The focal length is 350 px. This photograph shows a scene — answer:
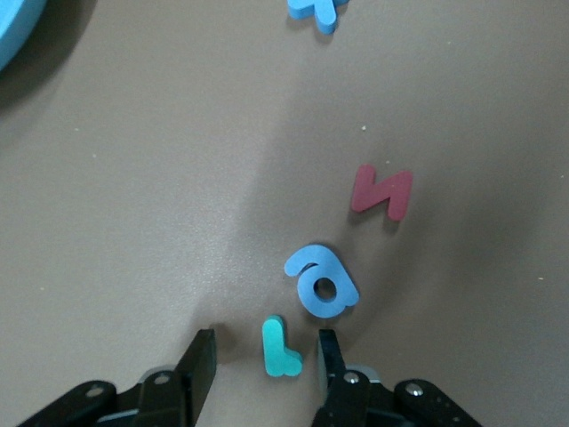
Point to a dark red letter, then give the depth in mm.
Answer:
(382, 191), 154 mm

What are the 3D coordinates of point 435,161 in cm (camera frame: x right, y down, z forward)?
(6.8, -2.6, 15.7)

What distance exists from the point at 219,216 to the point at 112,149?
63mm

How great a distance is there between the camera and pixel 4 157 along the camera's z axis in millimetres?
171

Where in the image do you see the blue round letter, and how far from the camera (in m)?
(322, 284), 0.158 m

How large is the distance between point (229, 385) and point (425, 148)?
0.143m

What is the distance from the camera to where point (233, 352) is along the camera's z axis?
0.527 ft

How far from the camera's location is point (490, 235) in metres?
0.155

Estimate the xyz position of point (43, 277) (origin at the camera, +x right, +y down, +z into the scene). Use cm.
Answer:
(-12.0, 3.0, 16.8)

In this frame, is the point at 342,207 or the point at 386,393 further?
the point at 342,207

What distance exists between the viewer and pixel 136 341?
16.4 centimetres

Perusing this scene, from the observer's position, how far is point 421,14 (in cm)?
16.0

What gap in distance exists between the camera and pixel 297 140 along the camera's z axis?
0.162m

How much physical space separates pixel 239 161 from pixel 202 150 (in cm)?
1.9

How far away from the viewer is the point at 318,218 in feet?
0.525

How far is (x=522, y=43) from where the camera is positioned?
0.157 m

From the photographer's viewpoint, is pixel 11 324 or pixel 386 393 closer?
pixel 386 393

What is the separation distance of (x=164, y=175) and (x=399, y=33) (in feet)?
0.426

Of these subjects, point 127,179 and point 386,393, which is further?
point 127,179
